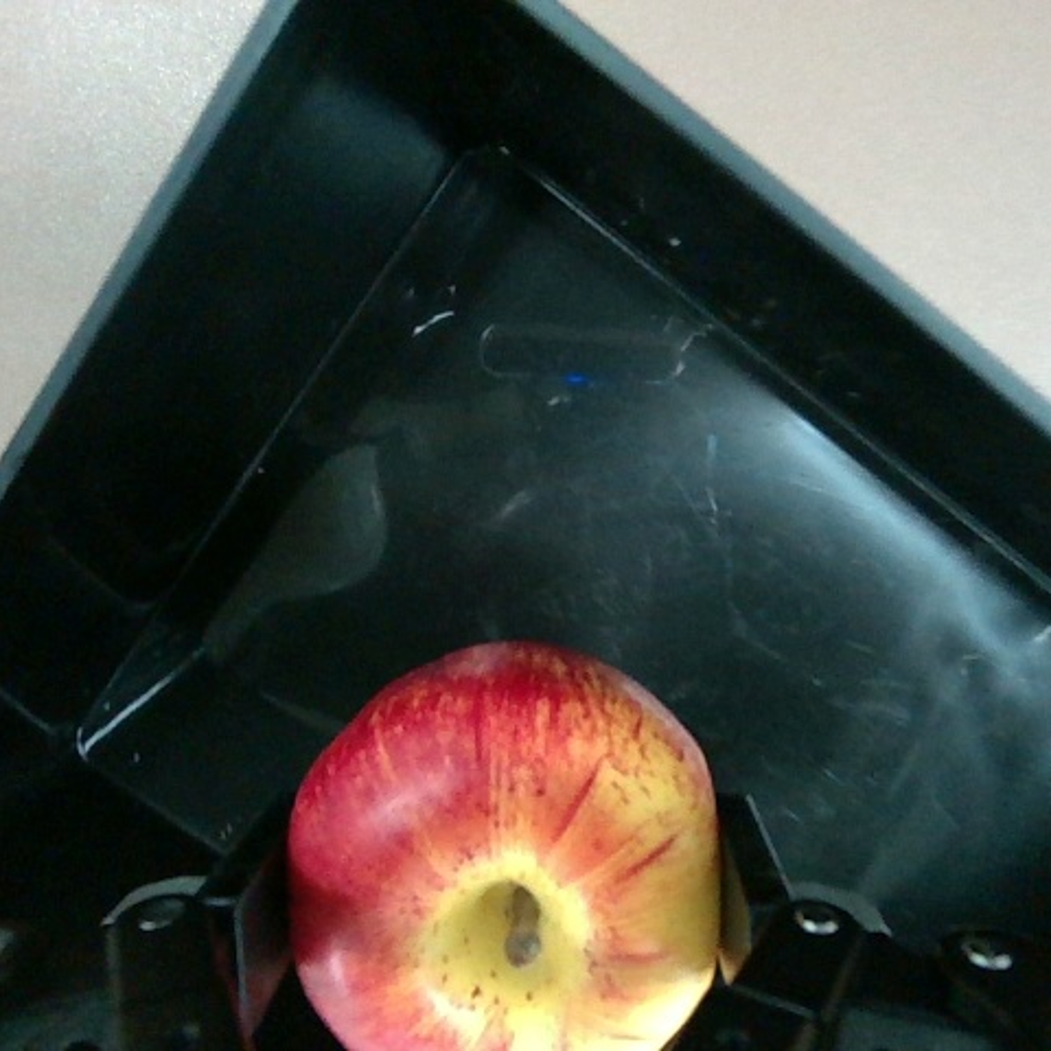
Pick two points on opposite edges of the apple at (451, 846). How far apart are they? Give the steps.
True span ≈ 6.8 cm
Edge pixels: (290, 846), (721, 846)
Apparent span = 721 − 290 = 431 px
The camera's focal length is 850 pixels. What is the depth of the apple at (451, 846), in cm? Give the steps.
Depth = focal length × true span / apparent span = 850 × 6.8 / 431 = 13.4 cm
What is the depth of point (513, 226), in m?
0.222
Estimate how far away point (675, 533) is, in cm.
23.7
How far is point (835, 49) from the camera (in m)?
0.211
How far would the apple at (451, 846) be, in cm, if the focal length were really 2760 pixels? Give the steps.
Depth = focal length × true span / apparent span = 2760 × 6.8 / 431 = 43.5 cm
